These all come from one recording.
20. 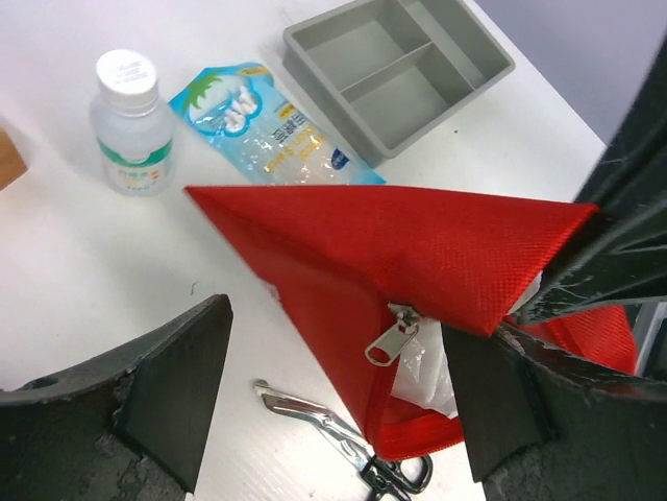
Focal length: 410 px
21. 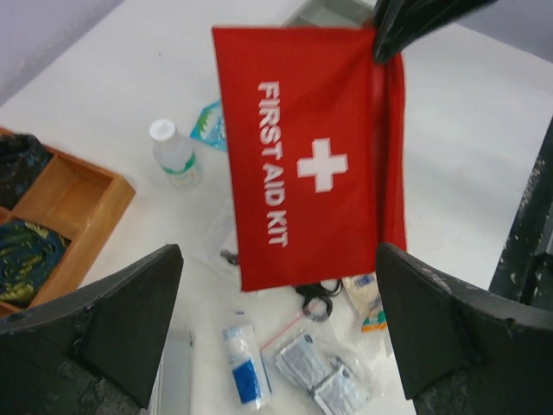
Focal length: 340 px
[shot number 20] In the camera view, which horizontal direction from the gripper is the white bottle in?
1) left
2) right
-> 1
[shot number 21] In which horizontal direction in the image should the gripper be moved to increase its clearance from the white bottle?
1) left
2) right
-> 2
